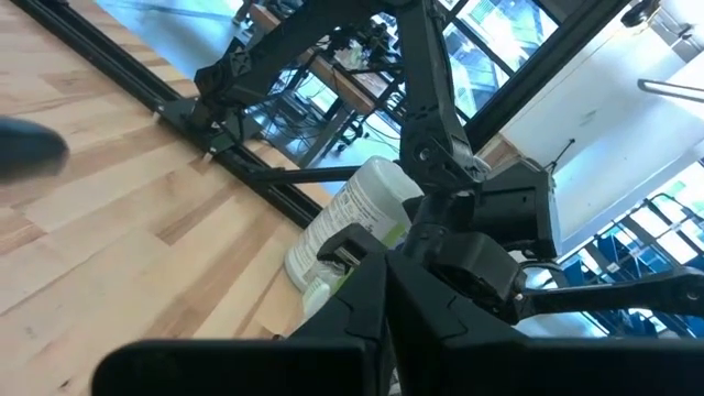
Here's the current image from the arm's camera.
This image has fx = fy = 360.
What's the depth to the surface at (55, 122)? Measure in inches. 18.1 in
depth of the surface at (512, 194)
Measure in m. 0.314 m
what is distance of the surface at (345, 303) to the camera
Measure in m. 0.072 m
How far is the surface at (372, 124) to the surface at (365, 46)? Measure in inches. 57.6 in
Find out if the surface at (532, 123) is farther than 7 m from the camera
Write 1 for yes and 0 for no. 0
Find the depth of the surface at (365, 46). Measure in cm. 197.3 cm
